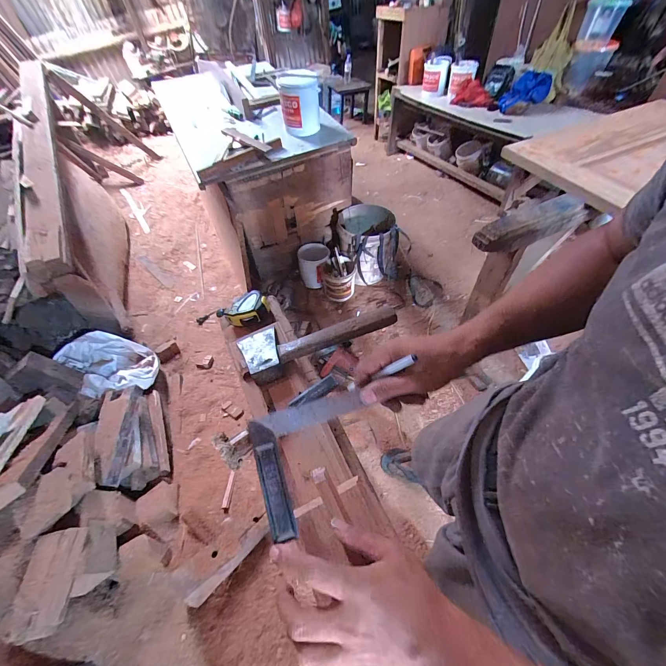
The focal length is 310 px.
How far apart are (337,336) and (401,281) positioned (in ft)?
4.321

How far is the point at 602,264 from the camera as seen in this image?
339 mm

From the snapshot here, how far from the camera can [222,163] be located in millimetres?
1231

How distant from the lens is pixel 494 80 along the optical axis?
5.629 feet

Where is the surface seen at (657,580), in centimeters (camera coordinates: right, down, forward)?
(17.2, 13.1, 16.5)

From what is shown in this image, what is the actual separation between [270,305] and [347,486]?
402 mm

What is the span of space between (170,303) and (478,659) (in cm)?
189.4

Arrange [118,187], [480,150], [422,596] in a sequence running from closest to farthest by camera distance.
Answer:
[422,596] < [480,150] < [118,187]

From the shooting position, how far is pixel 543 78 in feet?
5.039

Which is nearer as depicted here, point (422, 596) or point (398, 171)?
point (422, 596)

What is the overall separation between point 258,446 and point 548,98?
2.167 meters

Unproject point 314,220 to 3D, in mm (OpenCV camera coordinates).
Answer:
(-98, -596, 1647)

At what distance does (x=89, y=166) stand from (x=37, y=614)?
7.745ft

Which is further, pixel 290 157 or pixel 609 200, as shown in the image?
pixel 290 157

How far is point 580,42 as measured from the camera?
1.454 m

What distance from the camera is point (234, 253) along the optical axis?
1938 millimetres

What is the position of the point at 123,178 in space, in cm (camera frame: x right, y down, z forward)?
(-150.1, -110.9, 223.9)

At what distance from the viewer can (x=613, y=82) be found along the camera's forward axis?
149.5 centimetres

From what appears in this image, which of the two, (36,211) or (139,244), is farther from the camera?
(139,244)

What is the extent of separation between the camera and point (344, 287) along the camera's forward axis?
1.657 metres

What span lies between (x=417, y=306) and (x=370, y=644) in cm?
153.9

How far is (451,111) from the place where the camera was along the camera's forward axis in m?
1.935

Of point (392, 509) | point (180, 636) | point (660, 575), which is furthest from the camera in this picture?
point (392, 509)
